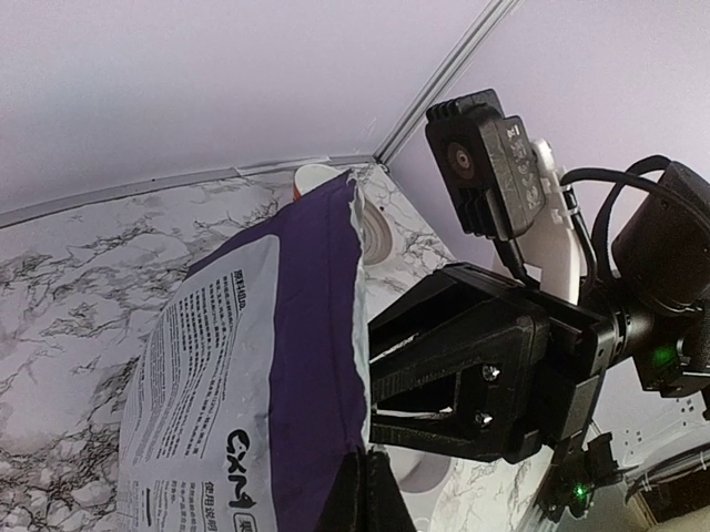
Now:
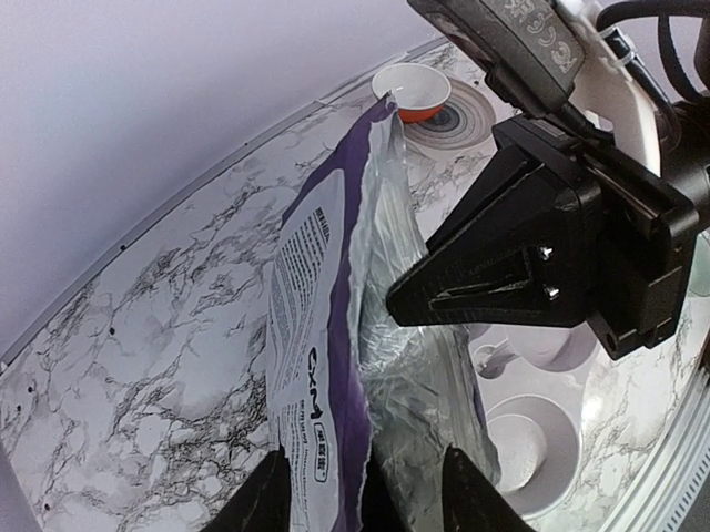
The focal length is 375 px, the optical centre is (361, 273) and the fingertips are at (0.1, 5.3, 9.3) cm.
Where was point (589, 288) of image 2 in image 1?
[517, 418]
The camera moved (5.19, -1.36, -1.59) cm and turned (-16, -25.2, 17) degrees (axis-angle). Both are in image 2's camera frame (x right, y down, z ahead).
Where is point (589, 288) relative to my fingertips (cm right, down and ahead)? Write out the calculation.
Same point in image 1: (517, 418)
Lens distortion: noticeable, but triangulation still works here
Corrected for the turn = (517, 418) rotated by (16, 25.2, -17) degrees = (789, 242)
Disparity in x = 789 − 589 = 200 px
Pixels from centre = 789 − 361 = 428 px
Depth = (focal length × move right − pixels from centre × move ahead) ÷ disparity = (375 × 5.19 − 428 × (-1.59)) ÷ 200 = (1946.25 − (-680.52)) ÷ 200 = 2626.77 ÷ 200 = 13.1 cm
Right of the camera ≈ 9.1 cm
Down from the camera ≈ 0.6 cm
Offset = (right, down, depth) − fingertips = (9.1, 0.6, 13.1) − (0.1, 5.3, 9.3) = (9.0, -4.7, 3.8) cm
Between the fingers? no
